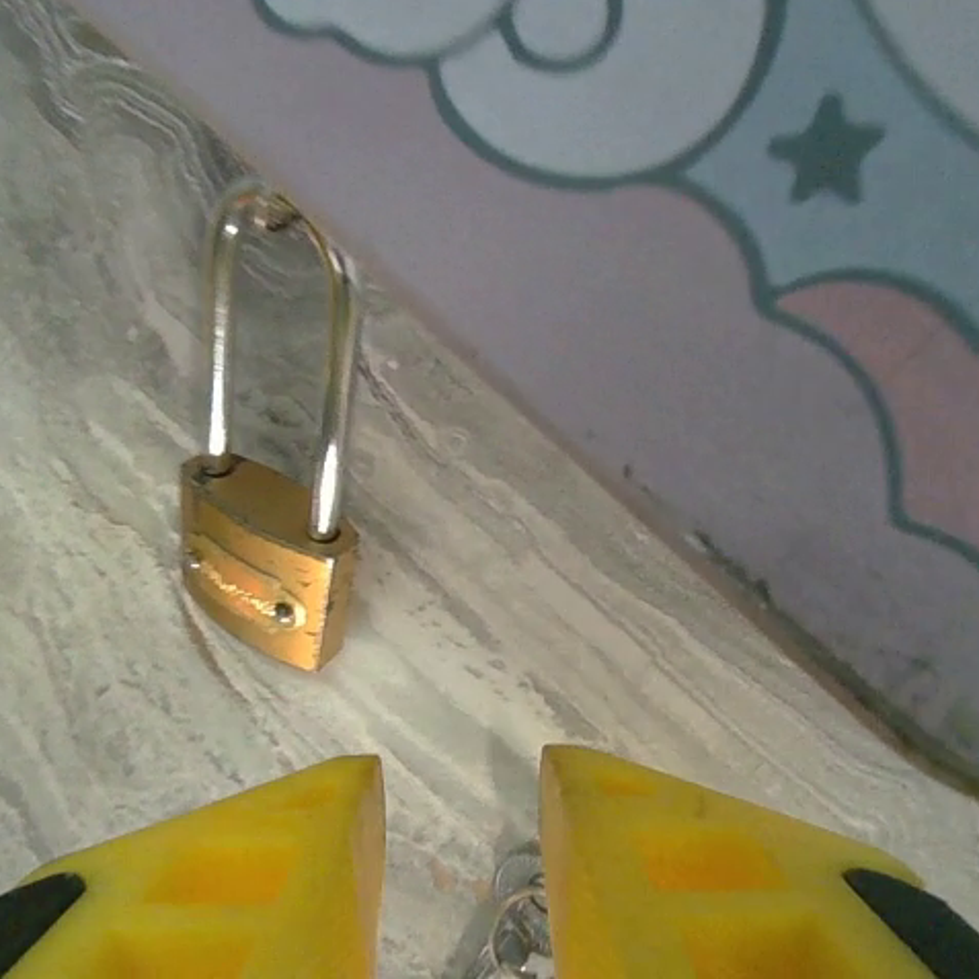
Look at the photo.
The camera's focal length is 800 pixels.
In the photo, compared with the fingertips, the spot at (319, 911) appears lower.
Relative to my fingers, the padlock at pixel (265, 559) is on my left.
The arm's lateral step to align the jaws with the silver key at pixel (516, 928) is 9 millimeters to the right.
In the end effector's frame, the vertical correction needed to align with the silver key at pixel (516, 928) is 45 millimeters down.
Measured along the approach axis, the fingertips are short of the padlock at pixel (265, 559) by 32 millimeters.
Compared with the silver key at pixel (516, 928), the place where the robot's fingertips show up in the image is higher.
